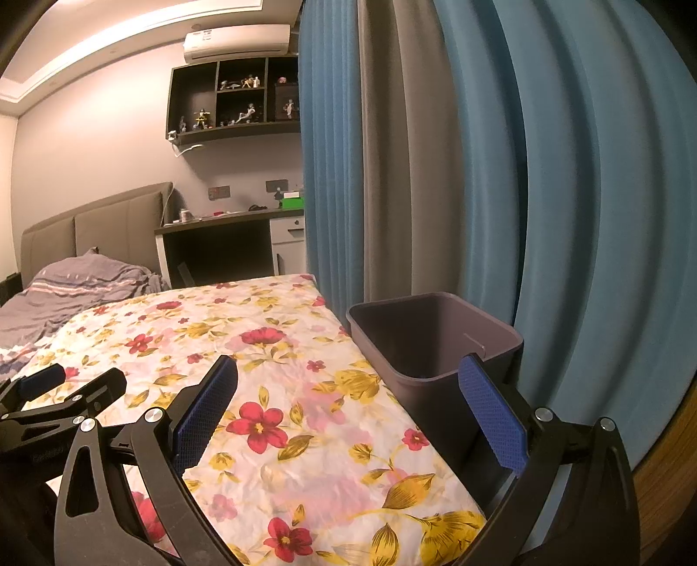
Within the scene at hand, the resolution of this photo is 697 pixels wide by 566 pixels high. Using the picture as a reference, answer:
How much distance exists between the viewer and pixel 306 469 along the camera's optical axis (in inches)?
8.50

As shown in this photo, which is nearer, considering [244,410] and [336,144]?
[244,410]

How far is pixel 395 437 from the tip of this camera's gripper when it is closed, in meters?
0.18

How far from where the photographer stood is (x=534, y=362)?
1.039ft

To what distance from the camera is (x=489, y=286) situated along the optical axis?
0.43 metres

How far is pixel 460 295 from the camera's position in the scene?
1.771 feet

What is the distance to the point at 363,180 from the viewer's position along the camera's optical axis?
685mm

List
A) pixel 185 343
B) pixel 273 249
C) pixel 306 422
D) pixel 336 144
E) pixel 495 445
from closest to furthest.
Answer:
pixel 495 445 < pixel 306 422 < pixel 185 343 < pixel 336 144 < pixel 273 249

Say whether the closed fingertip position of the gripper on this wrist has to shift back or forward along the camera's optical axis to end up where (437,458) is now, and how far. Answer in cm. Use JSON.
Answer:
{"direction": "forward", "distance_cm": 8.9}

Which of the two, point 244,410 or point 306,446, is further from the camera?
point 244,410

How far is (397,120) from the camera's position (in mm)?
527

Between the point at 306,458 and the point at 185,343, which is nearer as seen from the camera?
the point at 306,458

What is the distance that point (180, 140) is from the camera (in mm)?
1447

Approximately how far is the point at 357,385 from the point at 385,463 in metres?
0.13

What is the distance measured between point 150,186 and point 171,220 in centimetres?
36.7

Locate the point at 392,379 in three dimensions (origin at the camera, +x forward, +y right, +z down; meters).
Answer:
(0.312, 0.057, 0.113)

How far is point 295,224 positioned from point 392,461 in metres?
1.46

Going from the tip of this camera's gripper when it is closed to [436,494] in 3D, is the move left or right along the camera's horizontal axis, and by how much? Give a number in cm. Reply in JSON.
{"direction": "right", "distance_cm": 8.1}

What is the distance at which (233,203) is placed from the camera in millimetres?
1904

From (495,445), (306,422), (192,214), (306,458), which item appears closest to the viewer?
(495,445)

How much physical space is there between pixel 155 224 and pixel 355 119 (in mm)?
1590

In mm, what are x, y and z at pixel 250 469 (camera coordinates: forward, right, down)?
(210, -94, 182)

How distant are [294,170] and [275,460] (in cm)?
209.1

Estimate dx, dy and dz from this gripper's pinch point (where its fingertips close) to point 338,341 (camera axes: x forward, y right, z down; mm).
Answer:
(325, -13, 58)

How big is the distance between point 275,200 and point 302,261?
0.71 metres

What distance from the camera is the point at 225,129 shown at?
1.50 metres

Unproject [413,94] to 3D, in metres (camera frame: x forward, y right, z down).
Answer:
(0.442, 0.140, -0.394)
